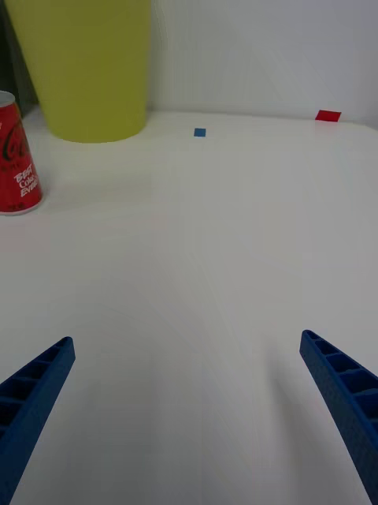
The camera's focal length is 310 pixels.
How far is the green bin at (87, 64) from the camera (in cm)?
41.9
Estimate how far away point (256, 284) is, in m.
0.26
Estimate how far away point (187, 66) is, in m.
0.54
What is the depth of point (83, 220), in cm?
31.2
